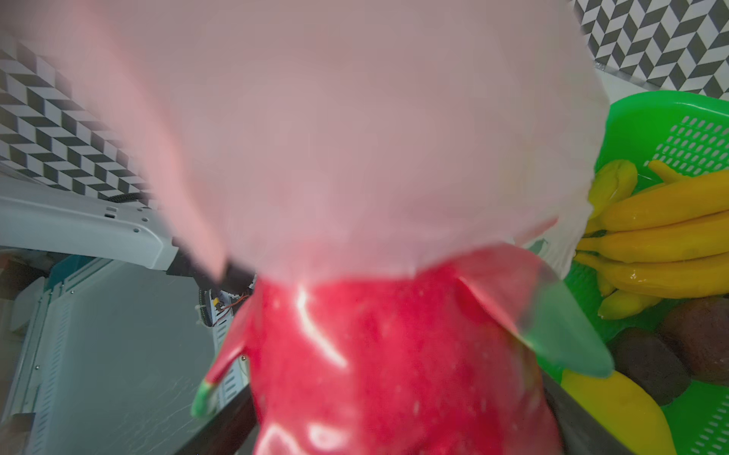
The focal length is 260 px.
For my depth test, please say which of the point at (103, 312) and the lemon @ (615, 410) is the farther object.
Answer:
the point at (103, 312)
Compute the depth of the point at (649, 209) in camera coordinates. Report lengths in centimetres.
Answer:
about 25 cm
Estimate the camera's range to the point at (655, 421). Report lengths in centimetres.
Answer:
about 21 cm
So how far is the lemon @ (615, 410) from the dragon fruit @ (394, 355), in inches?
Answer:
about 11 in
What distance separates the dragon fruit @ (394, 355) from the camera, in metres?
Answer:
about 0.05 m
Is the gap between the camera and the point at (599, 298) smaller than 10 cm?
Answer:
no
